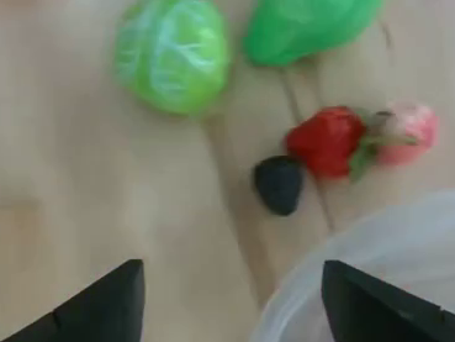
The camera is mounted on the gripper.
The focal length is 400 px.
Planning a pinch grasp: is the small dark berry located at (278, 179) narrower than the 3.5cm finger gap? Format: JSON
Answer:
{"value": true}
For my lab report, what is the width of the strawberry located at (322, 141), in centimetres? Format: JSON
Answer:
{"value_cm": 2.9}
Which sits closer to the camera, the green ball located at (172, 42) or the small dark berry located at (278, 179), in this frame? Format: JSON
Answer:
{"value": "green ball"}
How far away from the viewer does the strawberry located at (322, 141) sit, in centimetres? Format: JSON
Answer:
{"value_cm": 17.3}
